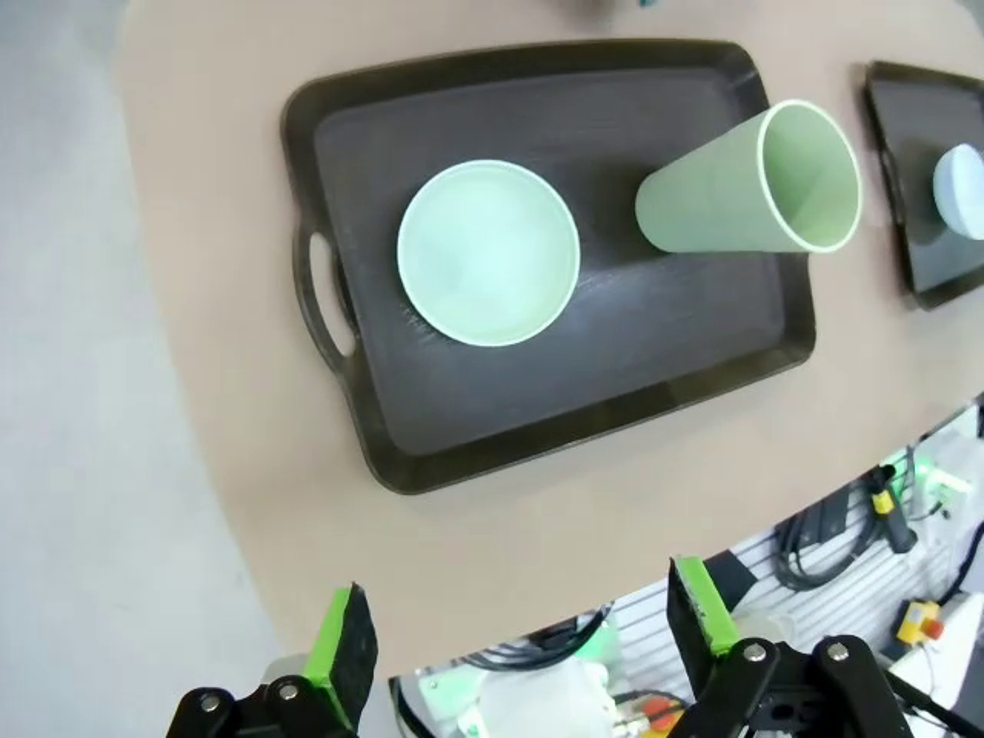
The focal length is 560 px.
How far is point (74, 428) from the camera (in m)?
1.080
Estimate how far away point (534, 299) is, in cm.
36.6
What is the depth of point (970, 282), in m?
0.517
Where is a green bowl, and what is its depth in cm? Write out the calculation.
Location: (486, 246)
Opposite edges: (488, 160), (488, 346)
Size in the image = 346 - 160 = 186 px
Physical size ≈ 12.0 cm
Distance = focal length · physical size / size in the image = 560 · 12.0 / 186 = 36.1 cm
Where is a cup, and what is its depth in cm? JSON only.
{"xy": [740, 176], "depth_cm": 26.7}
